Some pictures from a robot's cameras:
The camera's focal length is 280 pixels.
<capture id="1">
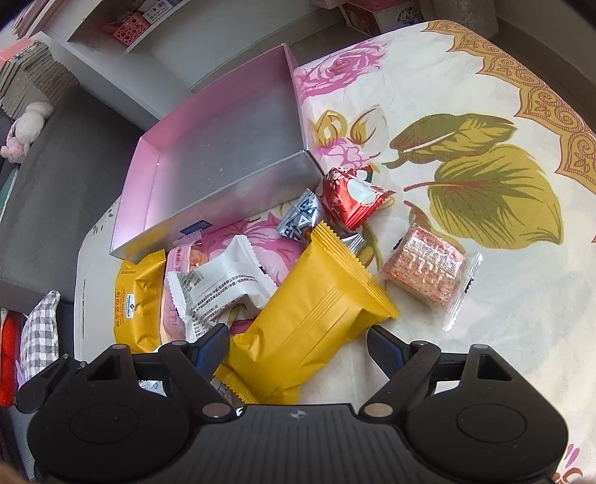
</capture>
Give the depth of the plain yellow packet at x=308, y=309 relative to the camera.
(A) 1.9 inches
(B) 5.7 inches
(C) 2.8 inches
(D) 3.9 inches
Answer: (B)
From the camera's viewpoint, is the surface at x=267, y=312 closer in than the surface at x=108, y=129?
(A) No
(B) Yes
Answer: (B)
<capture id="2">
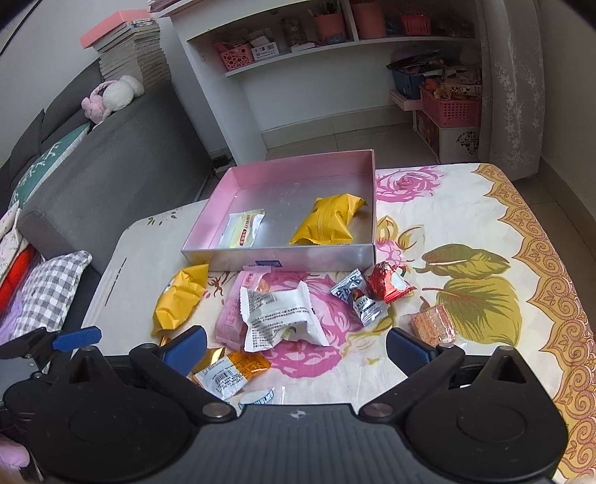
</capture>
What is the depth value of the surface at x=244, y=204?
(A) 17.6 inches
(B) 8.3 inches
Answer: (A)
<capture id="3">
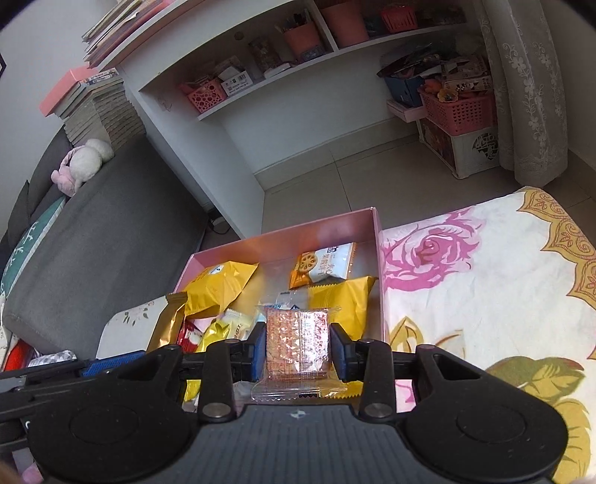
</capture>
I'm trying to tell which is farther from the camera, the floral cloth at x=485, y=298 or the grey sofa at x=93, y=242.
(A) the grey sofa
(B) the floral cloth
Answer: (A)
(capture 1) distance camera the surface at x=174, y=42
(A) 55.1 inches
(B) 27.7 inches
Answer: (B)
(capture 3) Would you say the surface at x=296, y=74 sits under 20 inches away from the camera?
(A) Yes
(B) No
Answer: (B)
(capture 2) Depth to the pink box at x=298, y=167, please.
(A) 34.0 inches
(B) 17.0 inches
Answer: (B)
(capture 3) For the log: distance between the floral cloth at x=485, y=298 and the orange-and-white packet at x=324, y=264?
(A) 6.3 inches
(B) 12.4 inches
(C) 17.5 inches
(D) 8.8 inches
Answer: (A)
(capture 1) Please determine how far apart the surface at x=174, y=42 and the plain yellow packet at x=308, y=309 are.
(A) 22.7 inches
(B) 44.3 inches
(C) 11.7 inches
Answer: (B)
